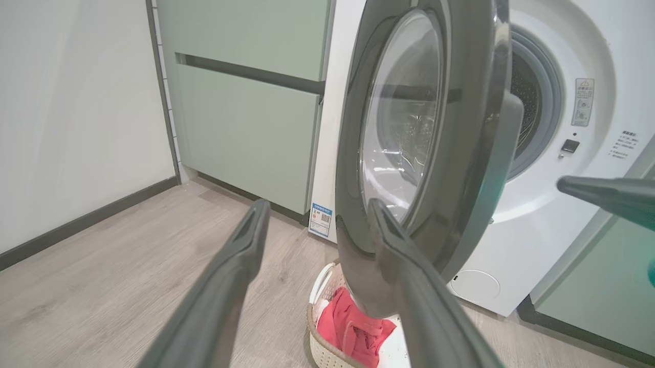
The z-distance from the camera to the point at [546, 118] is 0.445 meters.
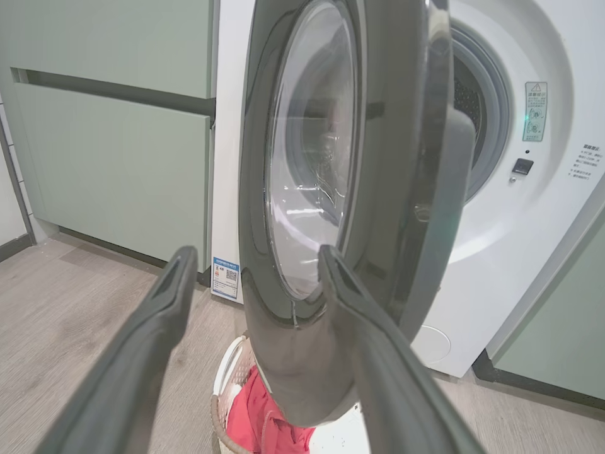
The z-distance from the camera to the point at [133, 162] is 0.649 meters.
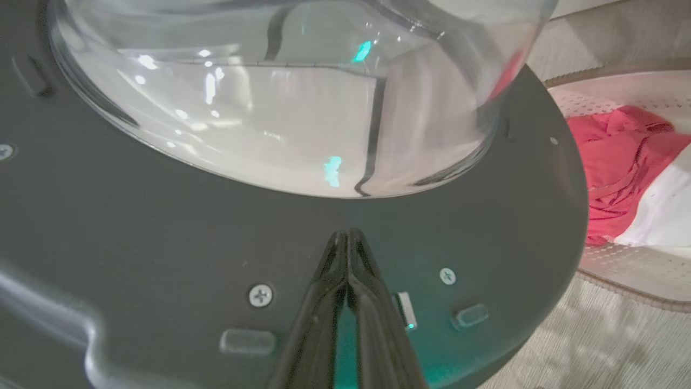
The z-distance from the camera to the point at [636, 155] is 0.314 meters.
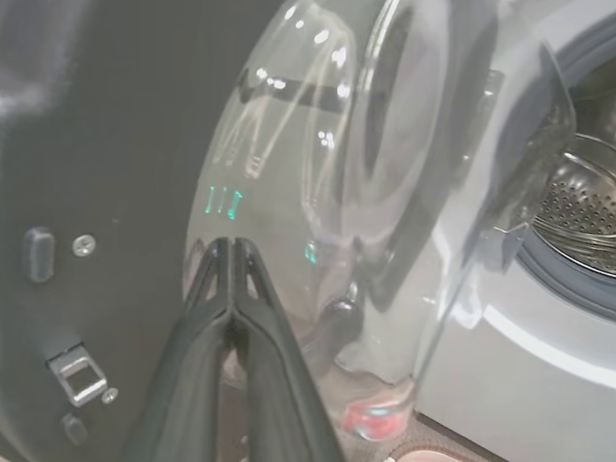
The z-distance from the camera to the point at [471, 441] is 0.663 meters.
